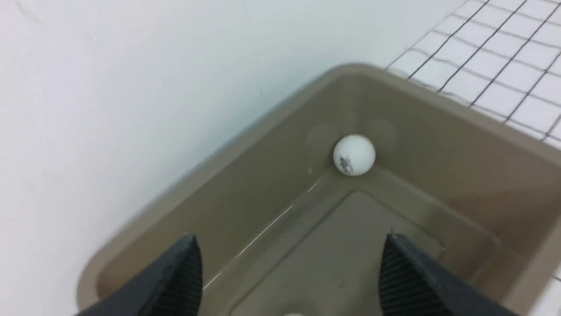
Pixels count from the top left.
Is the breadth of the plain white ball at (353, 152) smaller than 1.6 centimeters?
No
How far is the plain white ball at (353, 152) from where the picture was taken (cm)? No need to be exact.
38
